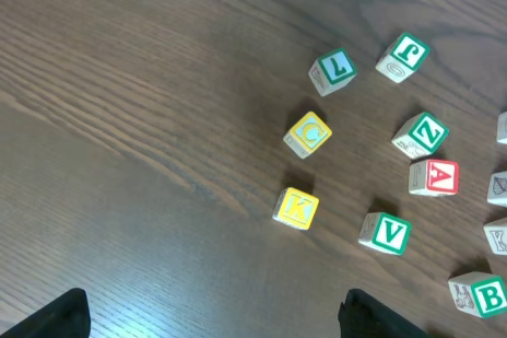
To center on the yellow-faced cube near [295, 207], the arm must translate right.
Looking down the gripper's axis, the fingertips are behind the yellow-faced cube near [295, 207] by 20.7 cm.
